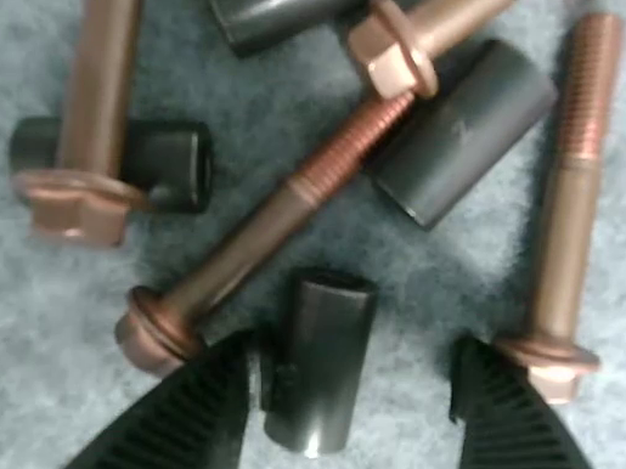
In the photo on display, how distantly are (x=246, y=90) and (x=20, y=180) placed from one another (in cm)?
4.4

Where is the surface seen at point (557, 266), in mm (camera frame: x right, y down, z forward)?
(47, 6, 105)

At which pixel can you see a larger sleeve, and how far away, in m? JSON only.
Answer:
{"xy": [462, 133], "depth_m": 0.097}

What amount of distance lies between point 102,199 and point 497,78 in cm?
7.0

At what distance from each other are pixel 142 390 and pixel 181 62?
6.9 centimetres

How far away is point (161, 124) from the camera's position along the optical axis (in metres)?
0.099

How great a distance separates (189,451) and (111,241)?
1.44 inches

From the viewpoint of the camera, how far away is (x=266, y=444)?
12.3 centimetres

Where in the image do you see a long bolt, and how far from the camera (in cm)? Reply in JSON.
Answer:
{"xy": [263, 230], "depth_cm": 10.4}

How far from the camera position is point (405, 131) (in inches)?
3.99

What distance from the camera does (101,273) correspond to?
0.113 m

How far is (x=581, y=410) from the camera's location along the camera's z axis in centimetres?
11.9

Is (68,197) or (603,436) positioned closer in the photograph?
(68,197)

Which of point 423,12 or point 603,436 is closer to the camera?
point 423,12

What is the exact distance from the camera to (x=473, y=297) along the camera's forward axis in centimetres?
11.6

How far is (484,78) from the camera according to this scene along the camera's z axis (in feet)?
0.317

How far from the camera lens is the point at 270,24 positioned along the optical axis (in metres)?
0.095

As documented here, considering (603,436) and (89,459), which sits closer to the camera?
(89,459)

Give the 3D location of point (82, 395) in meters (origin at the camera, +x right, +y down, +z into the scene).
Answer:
(-0.049, 0.035, 0.118)
